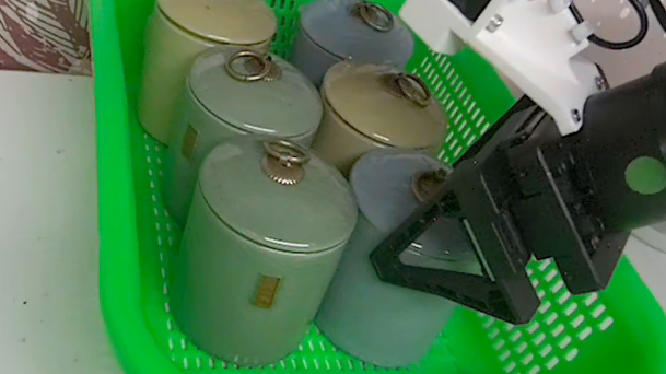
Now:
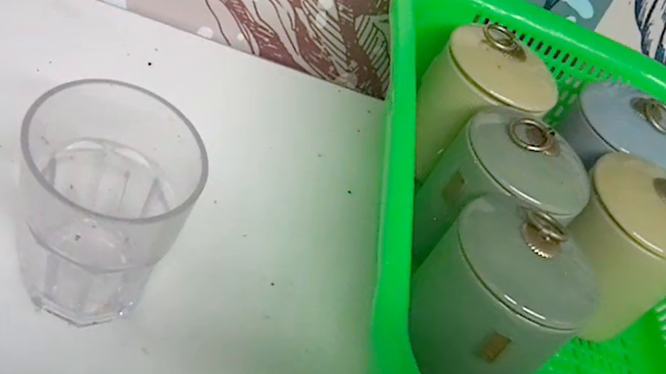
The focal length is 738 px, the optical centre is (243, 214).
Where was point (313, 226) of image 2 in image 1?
[63, 227]
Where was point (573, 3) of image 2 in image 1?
out of view
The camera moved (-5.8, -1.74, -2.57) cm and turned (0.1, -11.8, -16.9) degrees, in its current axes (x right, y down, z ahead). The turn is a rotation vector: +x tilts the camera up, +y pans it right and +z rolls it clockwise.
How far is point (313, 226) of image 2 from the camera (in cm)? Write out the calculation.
Same point in image 1: (63, 227)
Lens distortion: small
With the camera's turn undone = (63, 227) rotated by (-0.1, 11.8, 16.9) degrees = (220, 198)
Shift in x = 220 - 313 = -93 px
Pixels from centre = 220 - 243 = -23 px
Depth = (focal length * move right - pixels from centre * move ahead) / shift = (738 * (-5.8) - (-23) * (-2.57)) / (-93) = (-4280.4 - 59.11) / (-93) = -4339.51 / (-93) = 46.7 cm
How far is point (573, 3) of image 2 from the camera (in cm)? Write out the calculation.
Same point in image 1: out of view, so can't triangulate
Depth: about 57.4 cm
